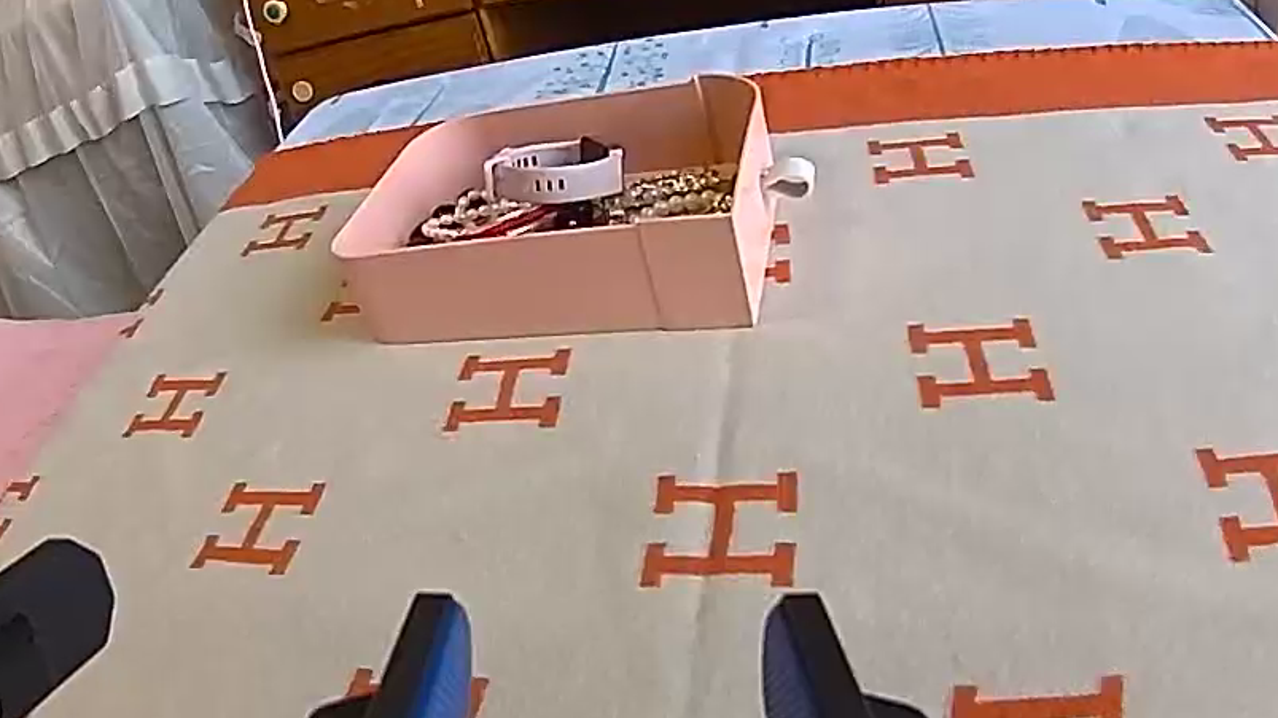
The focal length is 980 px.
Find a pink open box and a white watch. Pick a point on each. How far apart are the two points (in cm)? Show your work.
Pink open box: pixel (548, 287), depth ≈ 37.5 cm
White watch: pixel (553, 175), depth ≈ 41.0 cm
Difference in the image plane ≈ 5.1 cm
Depth difference = 41.0 - 37.5 = 3.5 cm
Distance = √(difference in the image plane² + depth difference²) = √(5.1² + 3.5²) = 6.2 cm
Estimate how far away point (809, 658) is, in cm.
10.7
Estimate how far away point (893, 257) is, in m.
0.377
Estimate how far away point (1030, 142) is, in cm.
41.9
